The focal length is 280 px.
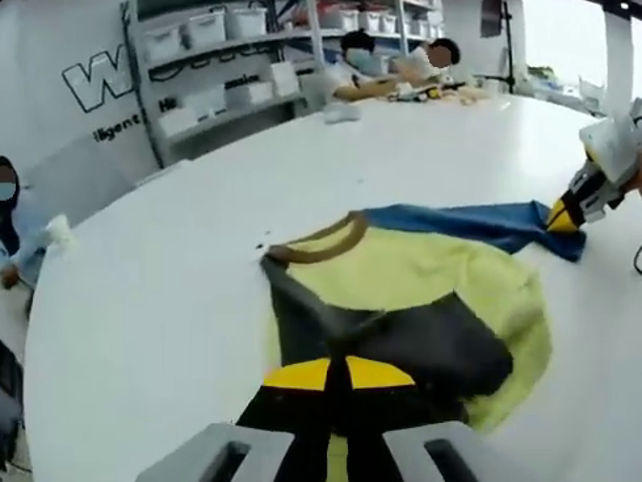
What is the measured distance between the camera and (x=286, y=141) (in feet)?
2.576

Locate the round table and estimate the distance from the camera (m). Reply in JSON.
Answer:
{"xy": [143, 339], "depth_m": 0.268}

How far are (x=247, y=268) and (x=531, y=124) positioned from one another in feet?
3.471

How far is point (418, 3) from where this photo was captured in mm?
2647

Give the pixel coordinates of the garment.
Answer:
[412,300]

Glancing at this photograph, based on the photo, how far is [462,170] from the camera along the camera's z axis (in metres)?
0.487

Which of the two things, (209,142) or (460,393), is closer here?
(460,393)

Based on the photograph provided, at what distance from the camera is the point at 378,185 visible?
1.553ft

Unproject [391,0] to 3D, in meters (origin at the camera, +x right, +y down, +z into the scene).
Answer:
(0.874, -3.070, 2.487)

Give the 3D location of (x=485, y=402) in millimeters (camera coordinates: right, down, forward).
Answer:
(126, 128, 162)

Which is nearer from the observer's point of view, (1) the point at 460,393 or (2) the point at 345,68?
(1) the point at 460,393

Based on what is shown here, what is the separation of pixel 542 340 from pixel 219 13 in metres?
2.243

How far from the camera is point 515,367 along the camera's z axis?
179 mm

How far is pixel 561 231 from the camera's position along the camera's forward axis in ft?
0.907

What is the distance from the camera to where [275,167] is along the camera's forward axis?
2.031ft

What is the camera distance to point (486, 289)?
25.2 centimetres

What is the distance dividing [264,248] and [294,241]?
1.69 inches

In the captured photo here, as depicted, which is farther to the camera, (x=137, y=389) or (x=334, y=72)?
(x=334, y=72)

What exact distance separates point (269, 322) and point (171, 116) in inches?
73.19
